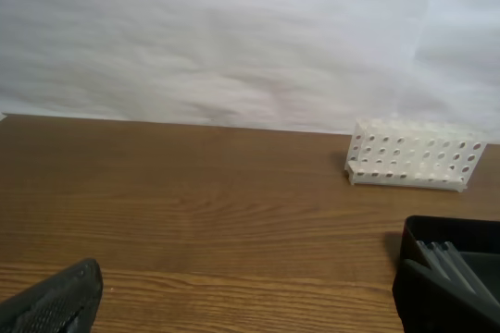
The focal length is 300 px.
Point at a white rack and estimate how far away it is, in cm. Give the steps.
Pixel: (417, 154)
Endpoints: (413, 186), (417, 122)
Span in pixels = sqrt((417 - 413)**2 + (186 - 122)**2) = 64 px
Physical span ~ 9.8 cm
Depth = focal length * physical span / span in pixels = 300 * 9.8 / 64 = 45.9 cm
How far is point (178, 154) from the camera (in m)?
0.522
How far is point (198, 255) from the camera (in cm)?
32.8
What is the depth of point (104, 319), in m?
0.260
